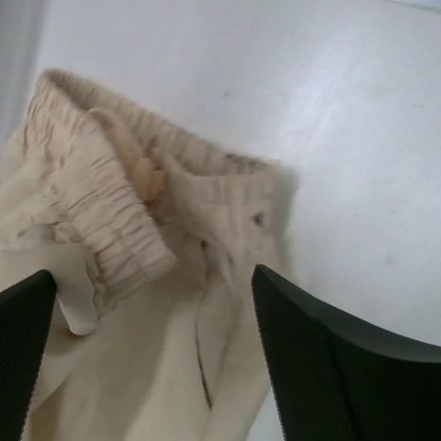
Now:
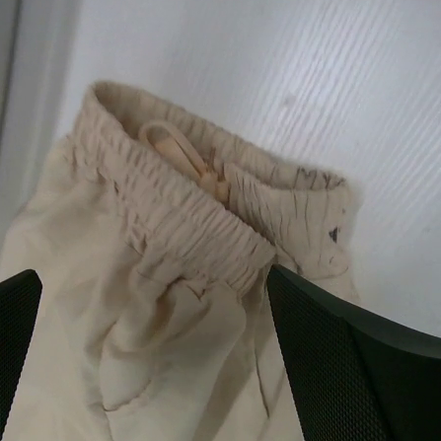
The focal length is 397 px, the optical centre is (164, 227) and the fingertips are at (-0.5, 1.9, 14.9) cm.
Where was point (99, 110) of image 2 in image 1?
[49, 86]
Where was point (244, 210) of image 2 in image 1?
[177, 198]
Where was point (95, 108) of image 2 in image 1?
[46, 85]
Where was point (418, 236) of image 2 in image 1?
[346, 221]
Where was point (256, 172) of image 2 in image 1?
[194, 161]
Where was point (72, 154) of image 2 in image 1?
[24, 134]
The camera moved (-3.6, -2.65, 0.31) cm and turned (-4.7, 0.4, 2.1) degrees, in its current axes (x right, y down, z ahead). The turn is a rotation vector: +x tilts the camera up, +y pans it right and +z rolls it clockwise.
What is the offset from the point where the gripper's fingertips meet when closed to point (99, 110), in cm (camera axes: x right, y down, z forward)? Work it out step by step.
Match in image 1: (49, 86)
Lens distortion: small
Without the rotation = (49, 86) rotated by (4.7, -0.4, -2.1) degrees = (36, 52)
Parallax in x = 36 - 99 = -63 px
Pixels from centre = 36 - 164 = -128 px
Depth = (focal length * move right - pixels from centre * move ahead) / parallax = (397 * (-3.6) - (-128) * 0.31) / (-63) = (-1429.2 - (-39.68)) / (-63) = -1389.52 / (-63) = 22.1 cm
Right of the camera = (x - centre x) * depth / focal length = (99 - 164) * 22.1 / 397 = -3.6 cm
Down from the camera = (y - centre y) * depth / focal length = (110 - 227) * 22.1 / 397 = -6.5 cm
Offset = (right, down, depth) - fingertips = (-3.6, -6.5, 22.1) - (-0.5, 1.9, 14.9) = (-3.1, -8.4, 7.2) cm
If I closed now, would that point be between the fingertips? no
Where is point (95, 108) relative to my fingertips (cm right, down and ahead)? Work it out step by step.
Match in image 1: (46, 85)
Lens distortion: small
Without the rotation = (46, 85) rotated by (4.7, -0.4, -2.1) degrees = (33, 51)
Parallax in x = 33 - 95 = -62 px
Pixels from centre = 33 - 164 = -131 px
Depth = (focal length * move right - pixels from centre * move ahead) / parallax = (397 * (-3.6) - (-131) * 0.31) / (-62) = (-1429.2 - (-40.61)) / (-62) = -1388.59 / (-62) = 22.4 cm
Right of the camera = (x - centre x) * depth / focal length = (95 - 164) * 22.4 / 397 = -3.9 cm
Down from the camera = (y - centre y) * depth / focal length = (108 - 227) * 22.4 / 397 = -6.7 cm
Offset = (right, down, depth) - fingertips = (-3.9, -6.7, 22.4) - (-0.5, 1.9, 14.9) = (-3.4, -8.6, 7.5) cm
If I closed now, would that point be between the fingertips? no
